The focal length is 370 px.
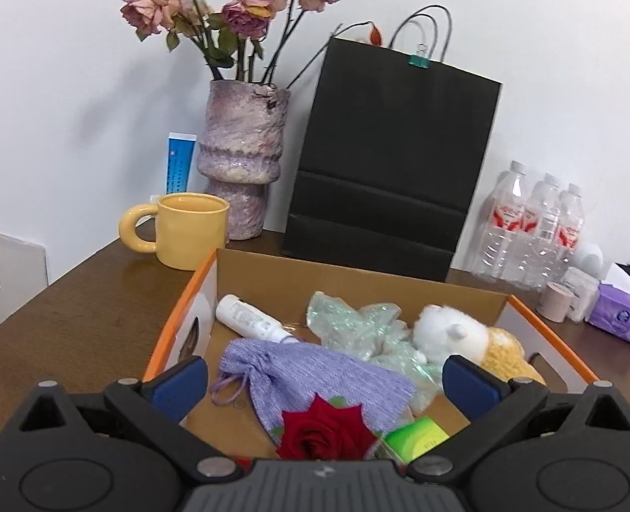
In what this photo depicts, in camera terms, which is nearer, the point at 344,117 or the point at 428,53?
the point at 344,117

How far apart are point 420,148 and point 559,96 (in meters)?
0.357

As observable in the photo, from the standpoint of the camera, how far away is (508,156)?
59.3cm

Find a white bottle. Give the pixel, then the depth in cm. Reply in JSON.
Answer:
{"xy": [250, 317], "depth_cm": 32.2}

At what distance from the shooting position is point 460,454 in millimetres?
60

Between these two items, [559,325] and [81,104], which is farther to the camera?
[81,104]

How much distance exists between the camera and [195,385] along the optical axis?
0.418ft

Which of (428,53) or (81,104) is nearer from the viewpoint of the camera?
(428,53)

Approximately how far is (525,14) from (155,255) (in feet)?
2.449

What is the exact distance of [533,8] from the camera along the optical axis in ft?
1.594

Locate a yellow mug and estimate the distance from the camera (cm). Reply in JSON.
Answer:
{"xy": [188, 230], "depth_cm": 42.4}

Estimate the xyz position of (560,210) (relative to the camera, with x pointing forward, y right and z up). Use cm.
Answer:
(58.6, 46.4, 9.1)

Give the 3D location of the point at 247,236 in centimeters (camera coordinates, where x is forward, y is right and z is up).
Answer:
(58.1, -10.7, 3.1)

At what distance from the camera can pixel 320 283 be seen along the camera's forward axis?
1.171 ft

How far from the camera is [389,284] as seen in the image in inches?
14.34

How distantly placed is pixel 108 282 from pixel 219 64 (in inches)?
12.82

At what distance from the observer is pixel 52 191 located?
673 millimetres

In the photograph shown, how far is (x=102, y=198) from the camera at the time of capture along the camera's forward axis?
0.672 m

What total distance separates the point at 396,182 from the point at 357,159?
62 mm

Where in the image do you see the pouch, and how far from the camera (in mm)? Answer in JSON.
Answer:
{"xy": [315, 381], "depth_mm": 239}

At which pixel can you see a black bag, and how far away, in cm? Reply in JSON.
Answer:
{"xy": [394, 158], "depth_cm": 49.2}

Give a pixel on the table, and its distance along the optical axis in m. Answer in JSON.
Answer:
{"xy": [57, 322], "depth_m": 0.288}

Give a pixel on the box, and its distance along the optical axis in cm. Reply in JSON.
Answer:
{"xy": [545, 332], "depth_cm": 31.1}
